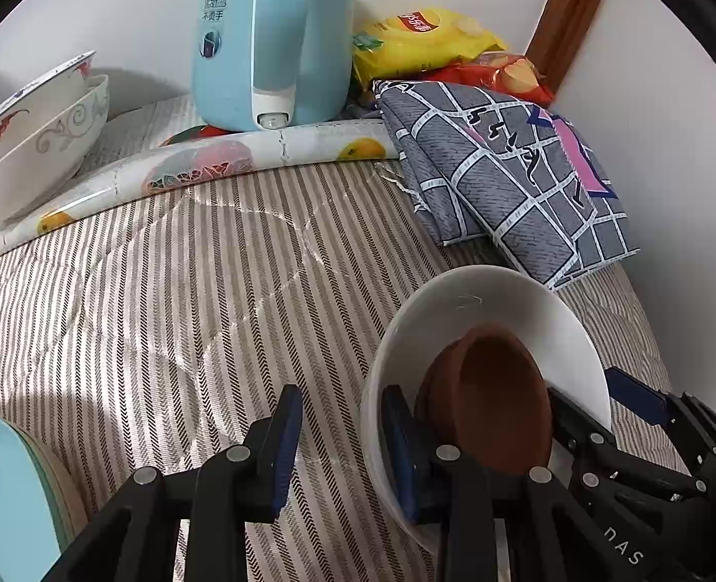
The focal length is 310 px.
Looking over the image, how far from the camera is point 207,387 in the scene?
0.438 ft

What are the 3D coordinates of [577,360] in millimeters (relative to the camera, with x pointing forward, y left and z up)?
(124, -108, -31)

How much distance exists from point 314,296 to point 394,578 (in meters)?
0.155

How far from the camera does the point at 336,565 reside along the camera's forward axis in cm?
10.1

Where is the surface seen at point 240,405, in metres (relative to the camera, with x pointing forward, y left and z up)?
(0.132, 0.055, -0.053)

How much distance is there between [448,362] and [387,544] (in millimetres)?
93

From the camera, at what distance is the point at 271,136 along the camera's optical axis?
194 millimetres

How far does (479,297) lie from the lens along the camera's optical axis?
130 mm

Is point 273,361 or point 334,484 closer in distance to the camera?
point 334,484

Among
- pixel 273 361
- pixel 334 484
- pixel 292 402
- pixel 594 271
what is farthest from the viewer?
pixel 594 271

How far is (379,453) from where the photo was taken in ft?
0.273

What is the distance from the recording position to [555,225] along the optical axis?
158mm

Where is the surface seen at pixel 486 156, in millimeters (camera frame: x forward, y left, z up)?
(170, -80, 84)

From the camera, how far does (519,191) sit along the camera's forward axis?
0.163 metres

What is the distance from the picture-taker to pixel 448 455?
0.074m

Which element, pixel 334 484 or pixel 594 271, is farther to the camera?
pixel 594 271

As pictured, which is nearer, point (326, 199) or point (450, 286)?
point (450, 286)

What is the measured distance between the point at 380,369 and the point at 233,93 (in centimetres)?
22.4

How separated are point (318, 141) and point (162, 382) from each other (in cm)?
18.4

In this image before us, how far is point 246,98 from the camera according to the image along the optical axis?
19.2 cm

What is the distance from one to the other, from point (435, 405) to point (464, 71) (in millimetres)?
319

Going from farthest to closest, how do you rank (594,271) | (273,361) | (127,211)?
(594,271)
(127,211)
(273,361)

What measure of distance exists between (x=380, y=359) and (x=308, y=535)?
3.65 inches
